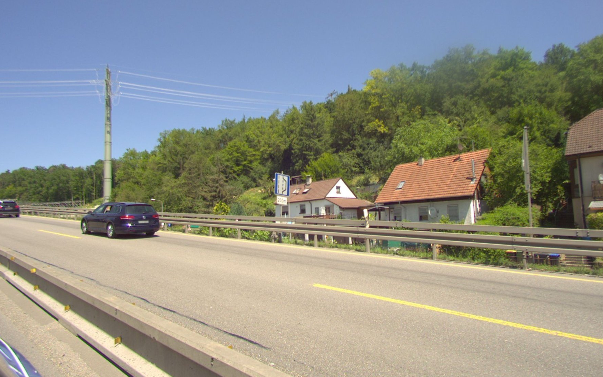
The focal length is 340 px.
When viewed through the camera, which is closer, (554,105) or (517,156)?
(517,156)

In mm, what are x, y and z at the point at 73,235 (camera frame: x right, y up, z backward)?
(-10319, -2061, -15000)

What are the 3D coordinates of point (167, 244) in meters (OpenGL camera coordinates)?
(-4.72, -1.92, -11.76)

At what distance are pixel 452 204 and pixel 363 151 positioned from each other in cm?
4007

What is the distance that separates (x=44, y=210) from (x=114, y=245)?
84.2ft

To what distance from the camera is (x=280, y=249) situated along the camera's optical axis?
34.9ft

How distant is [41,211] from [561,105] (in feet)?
219

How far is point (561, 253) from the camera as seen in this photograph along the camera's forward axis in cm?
741

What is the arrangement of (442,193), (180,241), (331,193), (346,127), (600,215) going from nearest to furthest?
(180,241)
(600,215)
(442,193)
(331,193)
(346,127)

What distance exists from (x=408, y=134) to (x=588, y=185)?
24.5 m

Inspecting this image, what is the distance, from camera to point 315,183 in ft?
168

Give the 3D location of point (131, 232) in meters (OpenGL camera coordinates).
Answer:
(-6.17, -1.57, -12.14)

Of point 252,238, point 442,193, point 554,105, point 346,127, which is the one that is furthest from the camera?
point 346,127

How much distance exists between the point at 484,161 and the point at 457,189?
3.79 m

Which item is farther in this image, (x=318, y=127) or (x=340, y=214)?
(x=318, y=127)

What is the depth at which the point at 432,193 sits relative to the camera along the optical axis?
109ft

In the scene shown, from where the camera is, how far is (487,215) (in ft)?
90.1

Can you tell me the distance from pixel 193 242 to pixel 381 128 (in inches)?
2508

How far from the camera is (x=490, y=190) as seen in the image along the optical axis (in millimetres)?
32586

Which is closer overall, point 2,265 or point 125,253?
point 2,265

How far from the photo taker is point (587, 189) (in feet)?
78.6

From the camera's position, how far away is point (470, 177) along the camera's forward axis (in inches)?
1239

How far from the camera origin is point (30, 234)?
15336 mm
